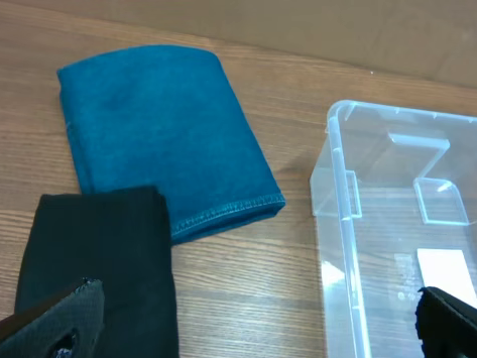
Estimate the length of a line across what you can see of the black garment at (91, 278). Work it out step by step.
Real size ≈ 14.2 cm
Edges: (18, 282), (172, 274)
Size in the image = √((172 − 18)² + (282 − 274)²) = 154 px
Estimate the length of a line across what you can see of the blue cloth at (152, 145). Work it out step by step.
Real size ≈ 22.7 cm
Edges: (75, 168), (245, 118)
Size in the image = √((245 − 75)² + (168 − 118)²) = 177 px
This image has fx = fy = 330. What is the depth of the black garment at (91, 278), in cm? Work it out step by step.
Distance = focal length × real size / size in the image = 330 × 14.2 / 154 = 30.4 cm
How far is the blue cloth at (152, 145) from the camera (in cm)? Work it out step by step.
Distance = focal length × real size / size in the image = 330 × 22.7 / 177 = 42.3 cm
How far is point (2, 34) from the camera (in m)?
0.526
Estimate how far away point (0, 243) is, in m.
0.373
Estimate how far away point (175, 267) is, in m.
0.393
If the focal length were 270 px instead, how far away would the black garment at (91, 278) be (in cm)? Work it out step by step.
Distance = focal length × real size / size in the image = 270 × 14.2 / 154 = 24.9 cm
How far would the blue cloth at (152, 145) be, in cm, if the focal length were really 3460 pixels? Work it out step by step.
Distance = focal length × real size / size in the image = 3460 × 22.7 / 177 = 443.7 cm
